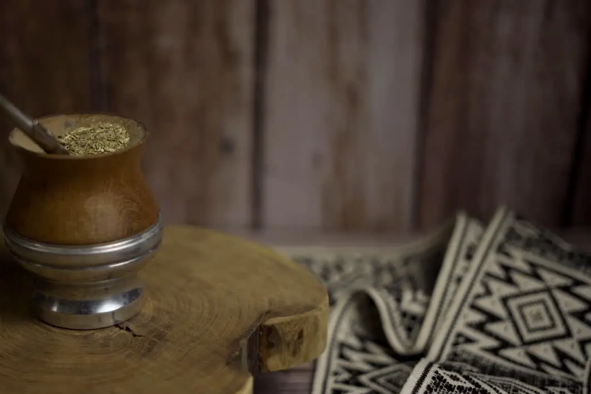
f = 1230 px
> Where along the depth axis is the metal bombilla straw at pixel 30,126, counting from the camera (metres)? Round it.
~0.66 m
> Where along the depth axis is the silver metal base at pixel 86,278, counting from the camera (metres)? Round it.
~0.68 m
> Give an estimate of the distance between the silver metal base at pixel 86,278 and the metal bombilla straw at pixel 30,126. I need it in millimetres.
~90 mm
